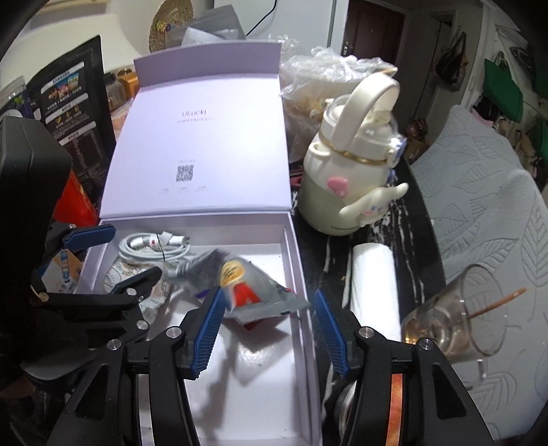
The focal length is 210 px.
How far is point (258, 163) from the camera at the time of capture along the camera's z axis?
222mm

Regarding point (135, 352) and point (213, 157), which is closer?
point (135, 352)

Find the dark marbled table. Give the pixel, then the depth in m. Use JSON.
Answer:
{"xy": [406, 219], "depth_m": 0.307}

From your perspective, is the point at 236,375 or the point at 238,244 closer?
the point at 236,375

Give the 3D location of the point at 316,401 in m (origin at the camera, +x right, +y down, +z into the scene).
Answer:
(0.031, 0.124, 0.109)

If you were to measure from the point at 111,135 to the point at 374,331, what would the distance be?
14.87 inches

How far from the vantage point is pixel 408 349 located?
2.61 inches

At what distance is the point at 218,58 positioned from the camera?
0.232 m

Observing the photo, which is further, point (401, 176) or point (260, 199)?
point (401, 176)

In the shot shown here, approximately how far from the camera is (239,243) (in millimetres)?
243

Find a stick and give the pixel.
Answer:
[497, 305]

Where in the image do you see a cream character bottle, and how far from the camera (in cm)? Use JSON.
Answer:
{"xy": [354, 164], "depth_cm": 18.3}

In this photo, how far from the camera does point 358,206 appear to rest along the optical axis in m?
0.192

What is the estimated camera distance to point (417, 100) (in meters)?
1.958

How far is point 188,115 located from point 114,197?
0.441 ft

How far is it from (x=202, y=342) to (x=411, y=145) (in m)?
2.276

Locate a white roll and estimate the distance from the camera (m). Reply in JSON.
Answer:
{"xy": [375, 282], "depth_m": 0.200}

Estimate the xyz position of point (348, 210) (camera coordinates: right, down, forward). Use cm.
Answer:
(7.0, -1.2, 19.0)

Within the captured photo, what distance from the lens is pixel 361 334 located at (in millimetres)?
76

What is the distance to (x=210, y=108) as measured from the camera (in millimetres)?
235

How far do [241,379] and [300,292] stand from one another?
10.0 centimetres
